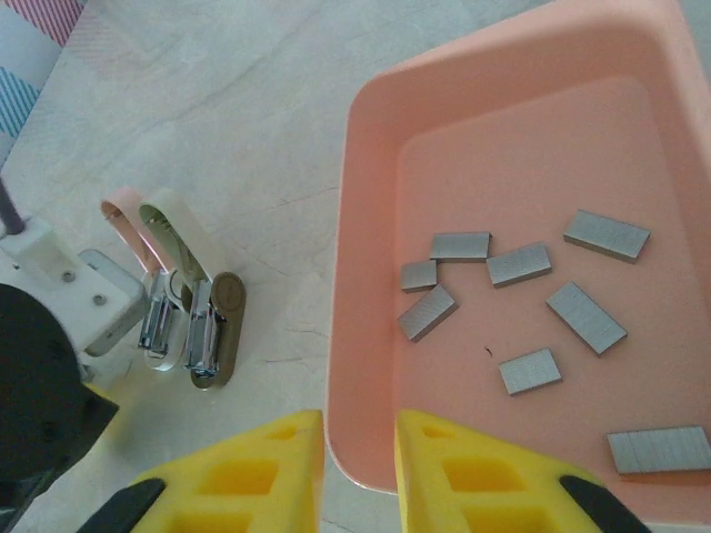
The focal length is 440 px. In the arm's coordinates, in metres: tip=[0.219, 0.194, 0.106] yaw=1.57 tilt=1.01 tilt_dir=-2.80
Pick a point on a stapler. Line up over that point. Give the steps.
Stapler: pixel (222, 305)
Where the gripper would land: (475, 455)
Gap right in the image: about -0.126 m
Gap up in the image: about 0.081 m
Image right, in the arm's axes = (cos(yaw), sin(yaw)) = (cos(1.57), sin(1.57)) = (0.001, 1.000)
Image up, in the arm's axes = (-sin(yaw), cos(yaw)) = (-1.000, 0.001)
Move = gap right * image right + gap up * image up = -0.126 * (0.001, 1.000) + 0.081 * (-1.000, 0.001) = (-0.081, -0.126) m
New position = tip + move = (0.219, 0.194) + (-0.081, -0.126) = (0.138, 0.068) m
Distance to move = sqrt((-0.081)^2 + (-0.126)^2) = 0.150 m
Lined up before the move (within 0.02 m)? 0.150 >= 0.02, so no
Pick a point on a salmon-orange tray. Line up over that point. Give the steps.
Salmon-orange tray: pixel (370, 222)
Where the gripper would land: (475, 455)
Gap right in the image: about -0.028 m
Gap up in the image: about 0.100 m
Image right, in the arm's axes = (cos(yaw), sin(yaw)) = (cos(1.57), sin(1.57)) = (0.001, 1.000)
Image up, in the arm's axes = (-sin(yaw), cos(yaw)) = (-1.000, 0.001)
Move = gap right * image right + gap up * image up = -0.028 * (0.001, 1.000) + 0.100 * (-1.000, 0.001) = (-0.100, -0.028) m
New position = tip + move = (0.219, 0.194) + (-0.100, -0.028) = (0.119, 0.166) m
Distance to move = sqrt((-0.100)^2 + (-0.028)^2) = 0.104 m
Lined up before the move (within 0.02 m)? 0.104 >= 0.02, so no
